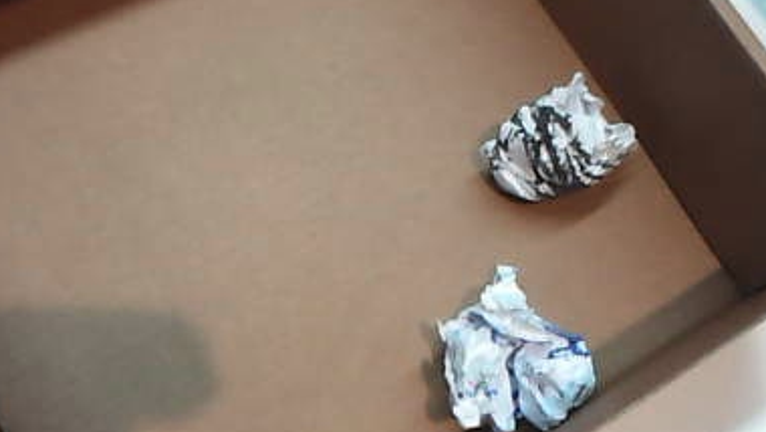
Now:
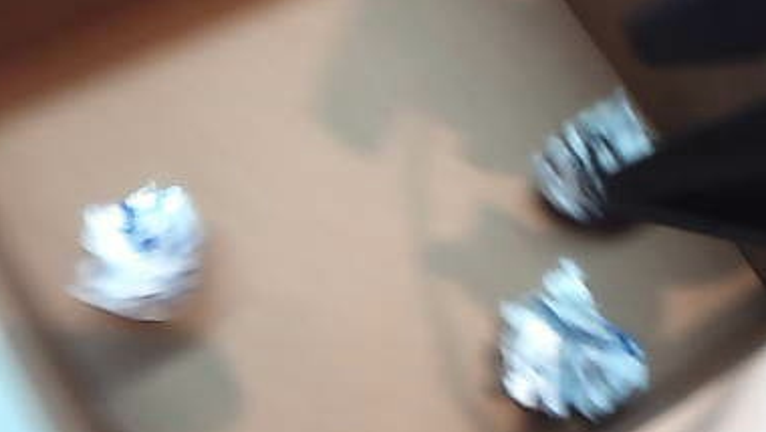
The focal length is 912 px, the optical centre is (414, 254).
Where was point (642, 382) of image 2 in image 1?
[593, 383]
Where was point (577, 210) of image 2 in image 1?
[528, 192]
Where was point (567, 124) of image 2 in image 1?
[515, 101]
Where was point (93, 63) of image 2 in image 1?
[5, 38]
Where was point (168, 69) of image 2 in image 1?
[87, 45]
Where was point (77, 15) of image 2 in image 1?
out of view
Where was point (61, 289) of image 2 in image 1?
out of view
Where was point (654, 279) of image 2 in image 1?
[611, 271]
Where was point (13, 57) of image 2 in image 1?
out of view
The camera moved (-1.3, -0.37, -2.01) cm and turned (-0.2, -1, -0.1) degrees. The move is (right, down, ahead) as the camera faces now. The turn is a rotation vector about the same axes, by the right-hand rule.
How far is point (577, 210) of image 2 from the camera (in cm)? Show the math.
In image 1: (528, 192)
Lens distortion: small
Corrected for the turn = (528, 192) rotated by (0.2, 1, 0.1) degrees = (544, 189)
Disparity in x = 544 - 577 = -33 px
Pixels from centre = 544 - 414 = 130 px
Depth = (focal length * move right - pixels from centre * move ahead) / disparity = (912 * (-1.3) - 130 * (-2.01)) / (-33) = (-1185.6 - (-261.3)) / (-33) = -924.3 / (-33) = 28.0 cm
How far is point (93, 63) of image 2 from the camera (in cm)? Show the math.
In image 1: (5, 38)
Lens distortion: small
Corrected for the turn = (5, 38) rotated by (0.2, 1, 0.1) degrees = (24, 36)
Disparity in x = 24 - 93 = -69 px
Pixels from centre = 24 - 414 = -390 px
Depth = (focal length * move right - pixels from centre * move ahead) / disparity = (912 * (-1.3) - (-390) * (-2.01)) / (-69) = (-1185.6 - 783.9) / (-69) = -1969.5 / (-69) = 28.5 cm
